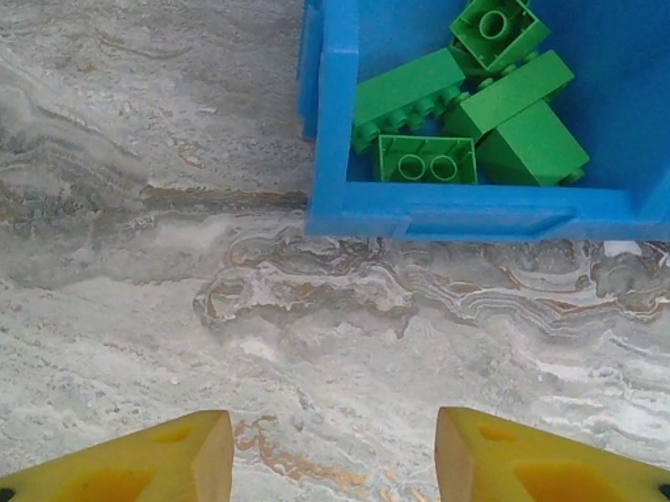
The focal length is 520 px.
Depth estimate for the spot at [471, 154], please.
25.1 centimeters
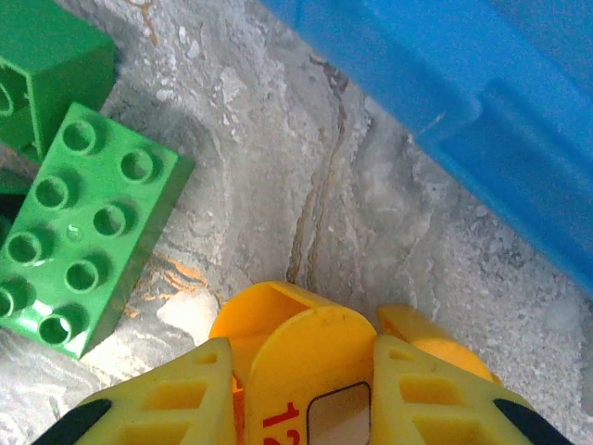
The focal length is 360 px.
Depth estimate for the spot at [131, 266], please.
10.3 centimeters
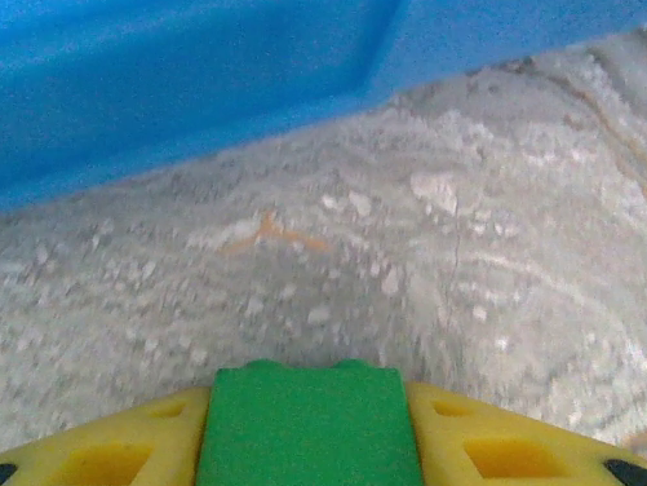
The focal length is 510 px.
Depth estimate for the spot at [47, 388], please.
9.7 centimeters
